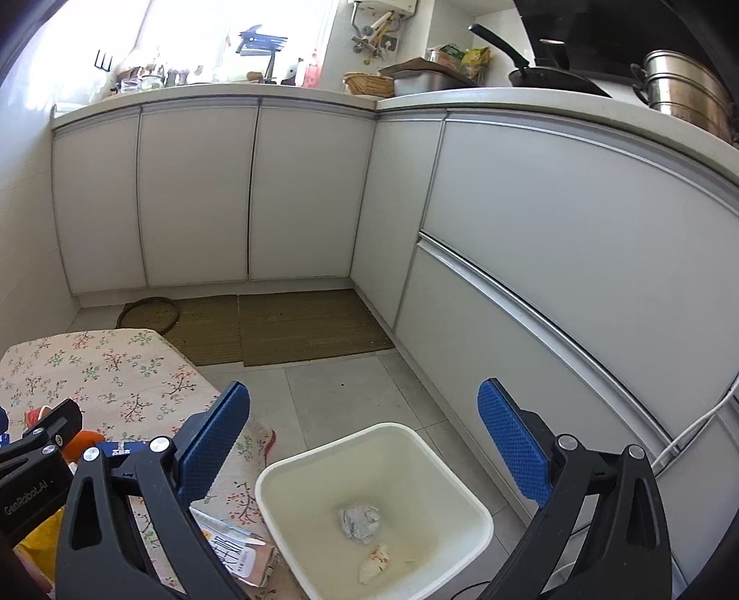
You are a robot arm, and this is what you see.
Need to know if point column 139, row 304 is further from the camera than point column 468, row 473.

yes

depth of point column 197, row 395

roughly 0.350 m

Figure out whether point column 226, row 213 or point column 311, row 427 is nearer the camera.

point column 311, row 427

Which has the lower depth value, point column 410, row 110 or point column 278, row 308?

point column 410, row 110

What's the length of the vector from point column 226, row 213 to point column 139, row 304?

roughly 0.509 m

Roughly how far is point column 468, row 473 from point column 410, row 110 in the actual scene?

roughly 0.966 m

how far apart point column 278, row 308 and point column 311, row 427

roughly 0.515 m

